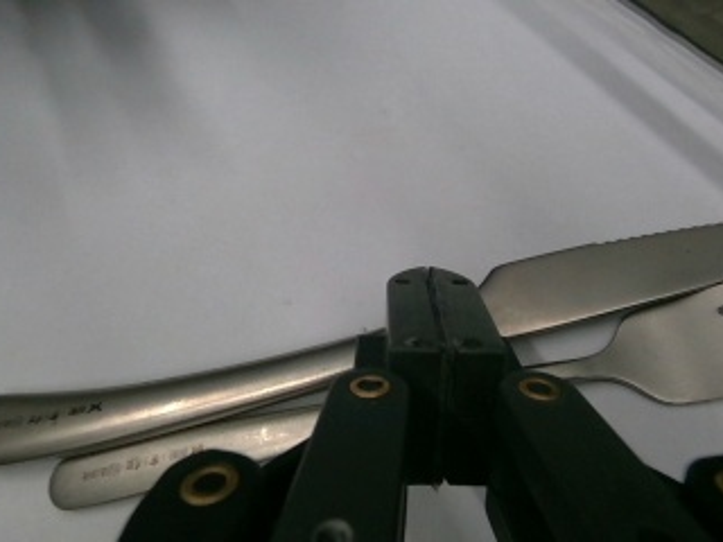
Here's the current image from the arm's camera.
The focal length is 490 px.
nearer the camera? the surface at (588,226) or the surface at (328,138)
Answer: That would be the surface at (588,226).
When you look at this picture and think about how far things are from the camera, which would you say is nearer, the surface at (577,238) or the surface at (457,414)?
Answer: The surface at (457,414), it seems.
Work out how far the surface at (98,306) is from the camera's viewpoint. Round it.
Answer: 14 cm or so.
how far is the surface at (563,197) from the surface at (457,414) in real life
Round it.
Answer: It comes to 8 cm.
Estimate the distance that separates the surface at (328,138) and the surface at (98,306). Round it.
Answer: It comes to 8 cm.
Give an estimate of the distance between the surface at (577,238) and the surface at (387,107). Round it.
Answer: Estimated: 7 cm.
